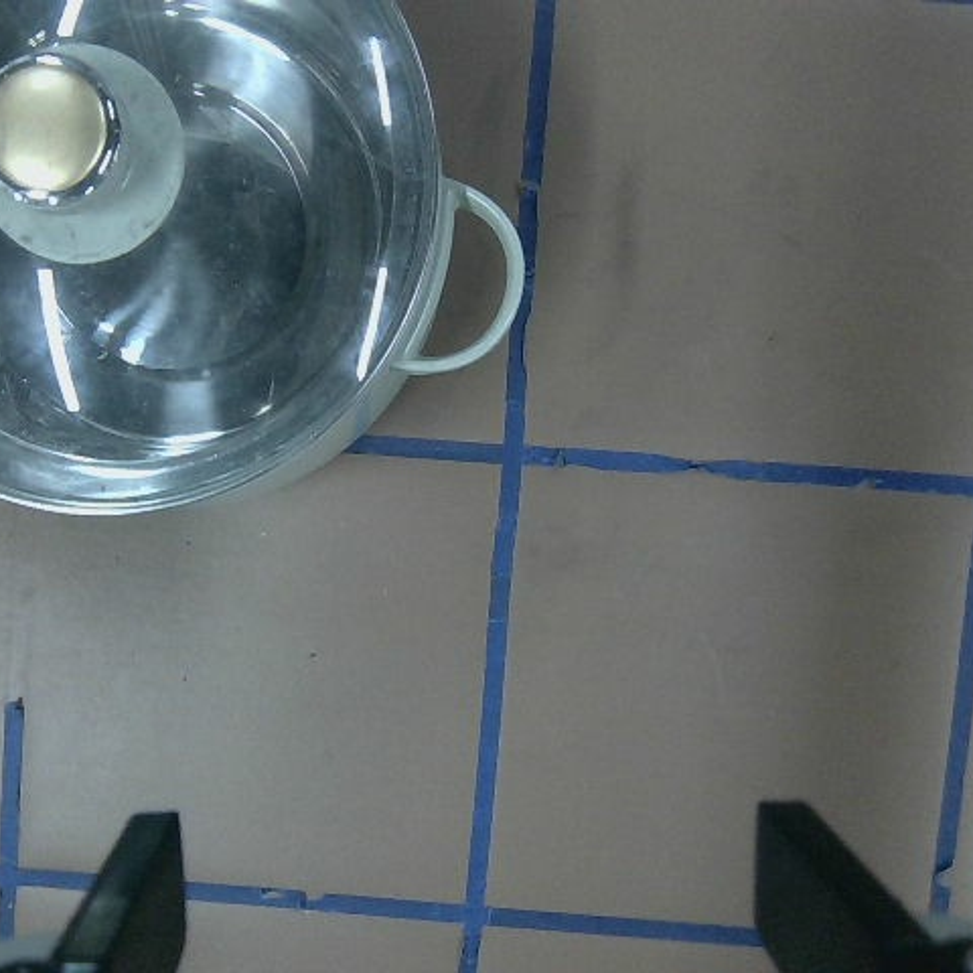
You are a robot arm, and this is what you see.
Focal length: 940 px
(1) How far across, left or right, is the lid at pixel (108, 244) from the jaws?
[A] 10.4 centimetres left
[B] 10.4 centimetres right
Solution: A
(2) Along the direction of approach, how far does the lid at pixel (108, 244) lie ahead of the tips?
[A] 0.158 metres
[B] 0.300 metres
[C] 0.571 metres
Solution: A
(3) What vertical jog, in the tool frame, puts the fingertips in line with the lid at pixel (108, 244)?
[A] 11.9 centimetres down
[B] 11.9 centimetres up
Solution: B
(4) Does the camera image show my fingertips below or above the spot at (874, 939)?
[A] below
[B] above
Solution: B
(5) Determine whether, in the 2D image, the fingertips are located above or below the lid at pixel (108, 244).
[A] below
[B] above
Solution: A
